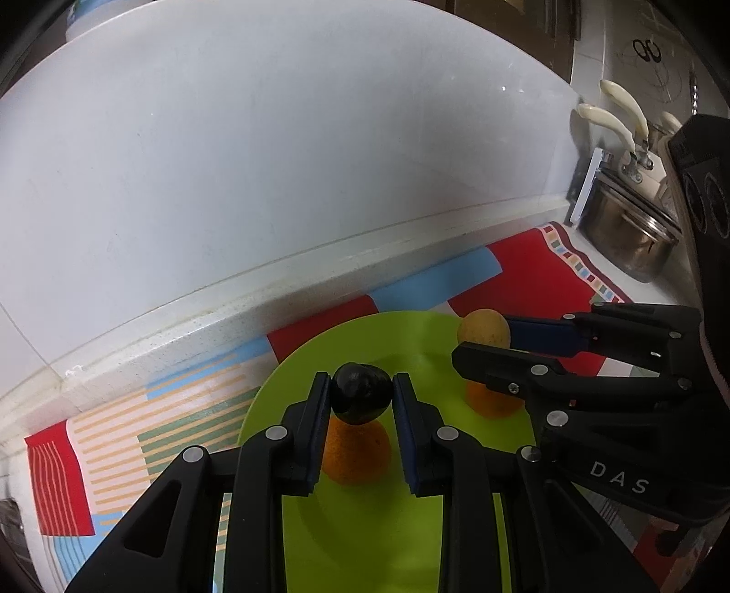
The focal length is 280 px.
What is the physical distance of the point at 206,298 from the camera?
169 millimetres

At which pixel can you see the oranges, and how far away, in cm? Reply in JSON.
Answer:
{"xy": [356, 456], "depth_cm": 12.2}

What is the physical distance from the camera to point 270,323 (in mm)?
194

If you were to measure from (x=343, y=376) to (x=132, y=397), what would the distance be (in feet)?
0.56

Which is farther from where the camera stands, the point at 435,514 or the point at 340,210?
the point at 340,210

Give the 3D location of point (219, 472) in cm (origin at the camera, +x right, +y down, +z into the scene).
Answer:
(-4.0, 4.6, 6.2)

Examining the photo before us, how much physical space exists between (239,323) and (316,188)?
4.09 inches

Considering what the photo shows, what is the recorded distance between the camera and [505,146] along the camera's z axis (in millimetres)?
225

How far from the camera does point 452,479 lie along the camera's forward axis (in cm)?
6.1

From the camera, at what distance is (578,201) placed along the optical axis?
1.166ft

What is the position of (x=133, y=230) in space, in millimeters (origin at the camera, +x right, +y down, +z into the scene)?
(-127, -44, 113)

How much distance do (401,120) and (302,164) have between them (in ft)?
0.25

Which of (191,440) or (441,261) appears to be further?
(441,261)

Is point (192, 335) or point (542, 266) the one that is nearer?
point (192, 335)

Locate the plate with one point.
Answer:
(278,408)

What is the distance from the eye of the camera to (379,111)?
14.7 centimetres

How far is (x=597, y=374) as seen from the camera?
190 millimetres

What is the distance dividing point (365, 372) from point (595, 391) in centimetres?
8.6

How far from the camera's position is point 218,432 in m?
0.15

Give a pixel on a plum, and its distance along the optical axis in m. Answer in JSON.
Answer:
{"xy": [362, 398], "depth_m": 0.105}
